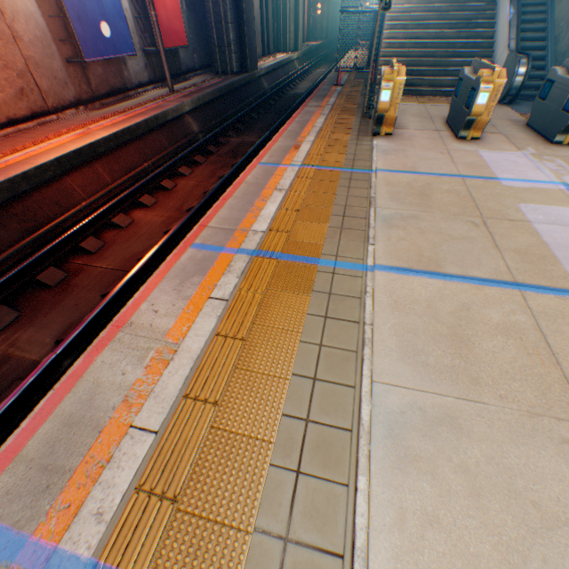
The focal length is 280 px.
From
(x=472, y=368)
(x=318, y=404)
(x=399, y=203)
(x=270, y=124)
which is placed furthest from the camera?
(x=270, y=124)

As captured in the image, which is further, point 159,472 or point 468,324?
point 468,324

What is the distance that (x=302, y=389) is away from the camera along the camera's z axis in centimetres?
231

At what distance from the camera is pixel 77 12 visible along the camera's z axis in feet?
27.9

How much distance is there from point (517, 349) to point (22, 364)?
589 cm

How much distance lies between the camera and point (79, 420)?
2166 mm

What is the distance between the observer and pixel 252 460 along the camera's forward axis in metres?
1.93

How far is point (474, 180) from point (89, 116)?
445 inches

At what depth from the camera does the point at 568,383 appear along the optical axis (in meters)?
2.28

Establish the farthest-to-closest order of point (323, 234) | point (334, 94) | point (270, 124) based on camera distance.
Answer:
point (270, 124), point (334, 94), point (323, 234)

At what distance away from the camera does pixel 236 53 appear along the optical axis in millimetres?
15273

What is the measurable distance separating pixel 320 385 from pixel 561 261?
11.1 feet

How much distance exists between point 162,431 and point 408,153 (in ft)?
22.1

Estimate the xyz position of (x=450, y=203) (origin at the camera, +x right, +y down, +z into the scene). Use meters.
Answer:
(2.63, -1.29, 4.52)

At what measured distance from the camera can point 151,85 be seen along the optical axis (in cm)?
1273

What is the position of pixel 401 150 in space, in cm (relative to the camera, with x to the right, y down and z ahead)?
(261, -298, 634)

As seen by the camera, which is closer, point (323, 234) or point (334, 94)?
point (323, 234)

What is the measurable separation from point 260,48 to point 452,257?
85.4 feet

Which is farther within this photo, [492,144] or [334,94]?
[334,94]

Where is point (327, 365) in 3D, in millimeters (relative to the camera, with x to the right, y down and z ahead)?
(373, 704, 2463)

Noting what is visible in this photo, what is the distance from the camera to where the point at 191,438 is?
2.04 meters

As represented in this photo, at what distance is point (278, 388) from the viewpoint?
2309mm

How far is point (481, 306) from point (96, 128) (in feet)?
33.9
